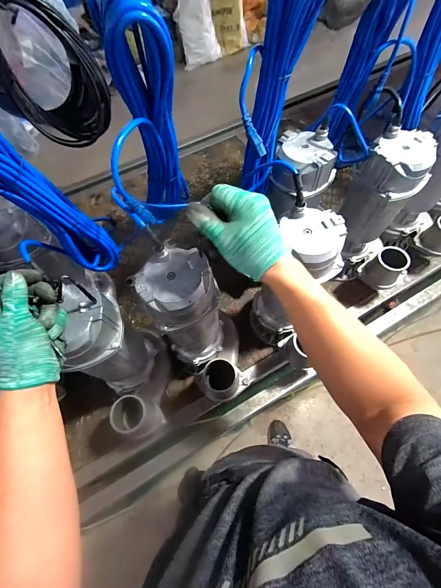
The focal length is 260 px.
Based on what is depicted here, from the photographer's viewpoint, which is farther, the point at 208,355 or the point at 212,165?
the point at 212,165

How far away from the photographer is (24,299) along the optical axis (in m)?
0.31

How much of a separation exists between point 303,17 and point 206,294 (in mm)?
393

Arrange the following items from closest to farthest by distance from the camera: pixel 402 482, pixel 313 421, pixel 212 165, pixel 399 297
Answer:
pixel 402 482
pixel 399 297
pixel 212 165
pixel 313 421

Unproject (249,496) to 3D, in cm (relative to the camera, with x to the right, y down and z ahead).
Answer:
(3.7, 26.2, 33.4)

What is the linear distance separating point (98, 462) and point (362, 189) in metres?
0.91

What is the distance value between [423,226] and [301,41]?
0.68m

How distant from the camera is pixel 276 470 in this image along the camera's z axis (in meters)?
0.38

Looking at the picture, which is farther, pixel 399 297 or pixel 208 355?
pixel 399 297

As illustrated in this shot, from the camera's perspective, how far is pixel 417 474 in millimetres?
238

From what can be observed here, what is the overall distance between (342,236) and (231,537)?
42.8cm

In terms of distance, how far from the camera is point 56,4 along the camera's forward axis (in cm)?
25.8

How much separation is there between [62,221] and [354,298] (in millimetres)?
838

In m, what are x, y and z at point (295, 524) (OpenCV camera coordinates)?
(0.069, 0.213, 0.239)

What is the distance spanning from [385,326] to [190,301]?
673 millimetres

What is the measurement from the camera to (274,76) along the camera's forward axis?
1.360ft

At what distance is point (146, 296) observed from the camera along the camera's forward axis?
15.63 inches

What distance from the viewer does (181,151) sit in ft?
3.87

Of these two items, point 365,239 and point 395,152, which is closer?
point 395,152

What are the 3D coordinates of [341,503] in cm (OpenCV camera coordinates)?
(11.7, 20.3, 25.2)

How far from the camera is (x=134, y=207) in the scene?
1.227ft

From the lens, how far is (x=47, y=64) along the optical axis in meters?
0.31

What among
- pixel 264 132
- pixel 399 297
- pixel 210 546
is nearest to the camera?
pixel 210 546
